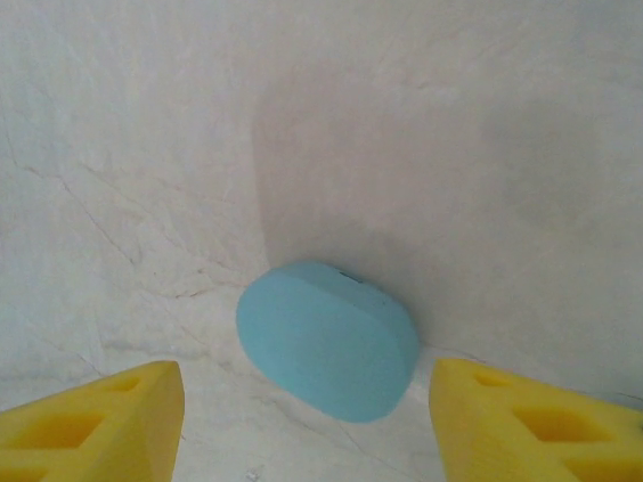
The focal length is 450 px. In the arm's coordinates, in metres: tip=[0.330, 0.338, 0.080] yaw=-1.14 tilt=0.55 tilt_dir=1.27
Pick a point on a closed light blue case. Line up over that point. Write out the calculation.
Closed light blue case: pixel (326, 338)
Going straight down, the gripper lands at: (364, 321)
Error right in the image ≈ -0.012 m
Error up in the image ≈ -0.007 m
Image right, in the arm's axes = (cos(yaw), sin(yaw)) = (cos(-1.14), sin(-1.14)) = (0.418, -0.909)
Image up, in the arm's axes = (-sin(yaw), cos(yaw)) = (0.909, 0.418)
Move = error right × image right + error up × image up = -0.012 × (0.418, -0.909) + (-0.007) × (0.909, 0.418) = (-0.011, 0.008) m
Goal = tip + move = (0.330, 0.338) + (-0.011, 0.008) = (0.319, 0.346) m
Distance to move = √((-0.011)² + 0.008²) = 0.014 m
Already lined up (within 0.02 m)? 0.014 < 0.02, so yes
